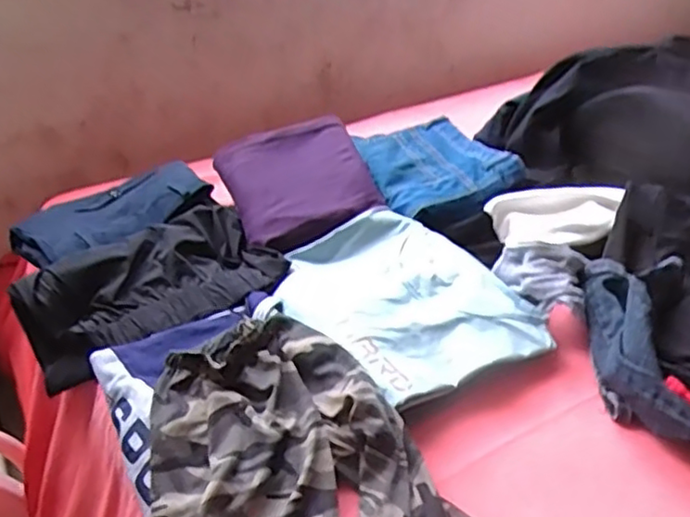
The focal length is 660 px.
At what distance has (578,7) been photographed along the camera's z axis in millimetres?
1488

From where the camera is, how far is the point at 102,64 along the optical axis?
3.330ft

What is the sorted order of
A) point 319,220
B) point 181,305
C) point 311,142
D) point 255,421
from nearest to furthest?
point 255,421 < point 181,305 < point 319,220 < point 311,142

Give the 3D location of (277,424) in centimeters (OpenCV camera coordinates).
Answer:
(-6.2, 15.4, 60.8)

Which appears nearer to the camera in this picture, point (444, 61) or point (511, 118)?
point (511, 118)

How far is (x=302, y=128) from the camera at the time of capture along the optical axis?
37.05 inches

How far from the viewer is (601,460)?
2.080 feet

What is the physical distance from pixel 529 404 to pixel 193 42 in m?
0.817

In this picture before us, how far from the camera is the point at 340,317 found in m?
0.720

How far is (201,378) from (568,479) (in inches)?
14.33

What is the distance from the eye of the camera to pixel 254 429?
60.0cm

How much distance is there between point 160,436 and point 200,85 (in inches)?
29.25

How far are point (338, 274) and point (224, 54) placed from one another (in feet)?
1.896

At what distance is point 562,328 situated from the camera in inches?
30.33

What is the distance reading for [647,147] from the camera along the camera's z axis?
0.926 meters

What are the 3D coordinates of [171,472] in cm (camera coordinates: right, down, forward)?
(-15.4, 19.0, 58.2)

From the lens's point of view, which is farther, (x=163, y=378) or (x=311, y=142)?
(x=311, y=142)

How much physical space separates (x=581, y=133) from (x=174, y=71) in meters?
0.669

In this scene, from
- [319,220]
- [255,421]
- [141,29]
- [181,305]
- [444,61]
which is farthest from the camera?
[444,61]

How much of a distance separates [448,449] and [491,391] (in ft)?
0.311

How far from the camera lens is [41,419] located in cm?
79.2

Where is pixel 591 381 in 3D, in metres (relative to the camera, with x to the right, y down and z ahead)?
(0.267, 0.133, 0.711)

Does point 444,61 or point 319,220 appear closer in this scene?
point 319,220
